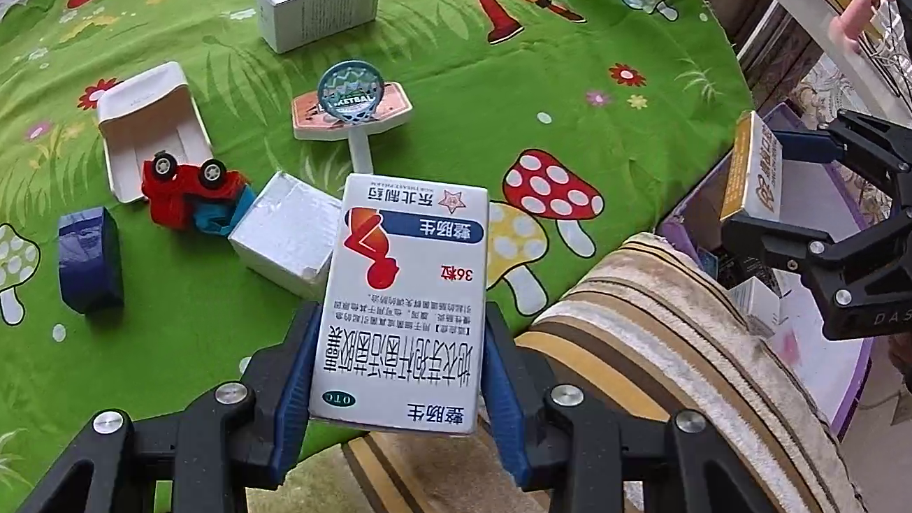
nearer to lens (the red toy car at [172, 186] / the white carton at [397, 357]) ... The white carton
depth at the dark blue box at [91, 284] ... 0.165 m
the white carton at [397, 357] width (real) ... 0.040 m
